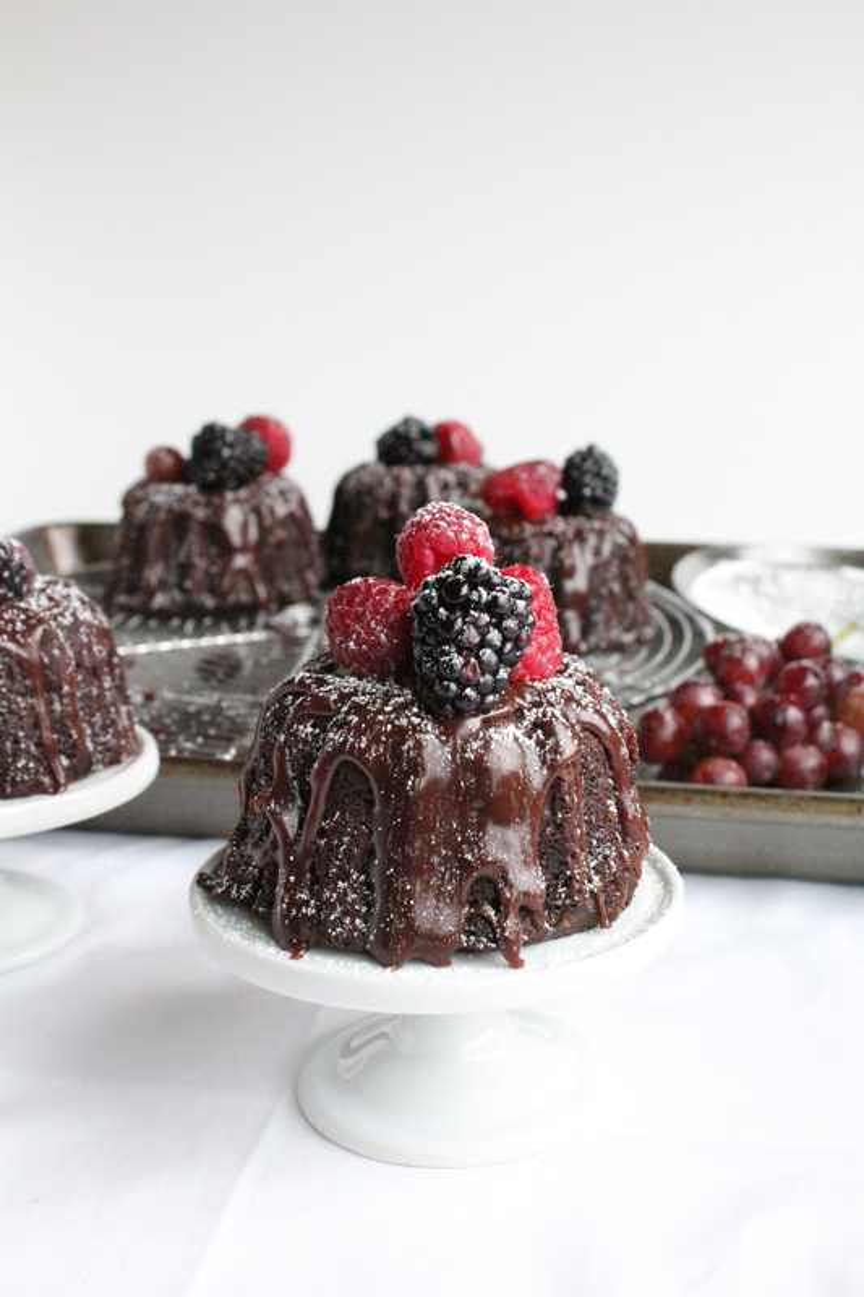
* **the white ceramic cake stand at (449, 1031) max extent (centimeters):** 9.5
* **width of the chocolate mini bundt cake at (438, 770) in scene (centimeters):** 8.5
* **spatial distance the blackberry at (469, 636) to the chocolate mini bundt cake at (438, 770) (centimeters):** 3.0
